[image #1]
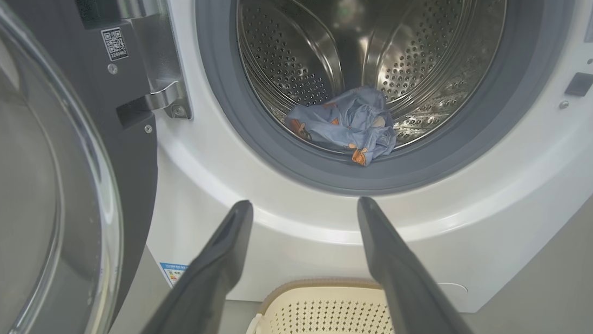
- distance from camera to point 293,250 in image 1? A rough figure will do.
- 15 inches
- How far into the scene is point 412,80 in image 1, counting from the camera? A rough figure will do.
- 22 inches
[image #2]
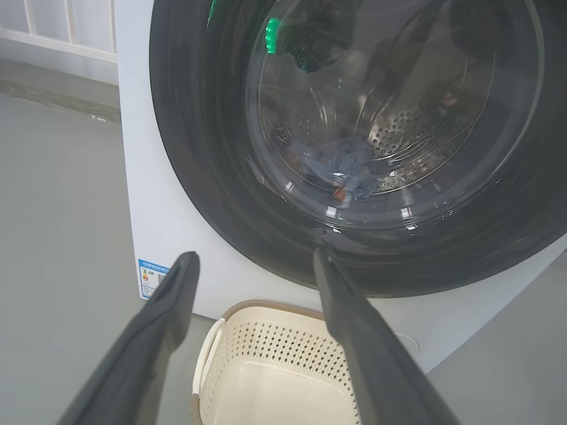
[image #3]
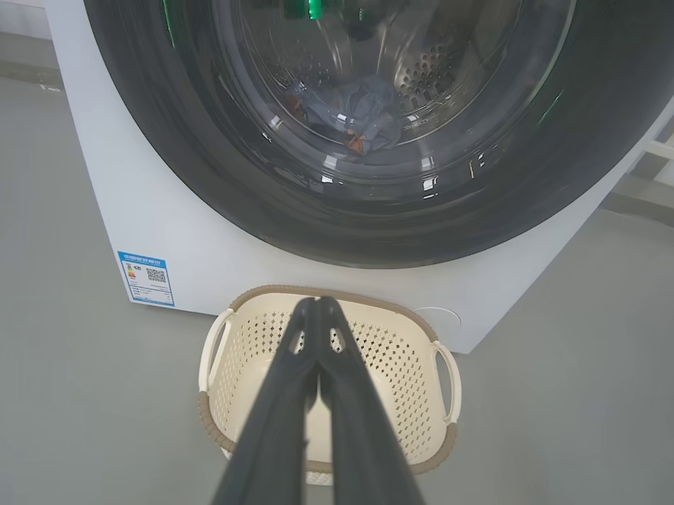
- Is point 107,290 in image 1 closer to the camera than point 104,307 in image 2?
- yes
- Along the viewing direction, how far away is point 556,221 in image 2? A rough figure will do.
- 12 inches
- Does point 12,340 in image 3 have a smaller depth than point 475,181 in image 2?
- no
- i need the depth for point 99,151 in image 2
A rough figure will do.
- 36 inches
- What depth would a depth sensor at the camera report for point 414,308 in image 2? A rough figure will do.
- 18 inches
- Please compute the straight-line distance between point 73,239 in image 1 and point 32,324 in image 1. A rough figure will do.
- 2 inches
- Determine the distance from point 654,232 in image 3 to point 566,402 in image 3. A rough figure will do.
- 35 inches
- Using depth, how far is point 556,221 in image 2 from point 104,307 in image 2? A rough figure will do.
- 27 inches
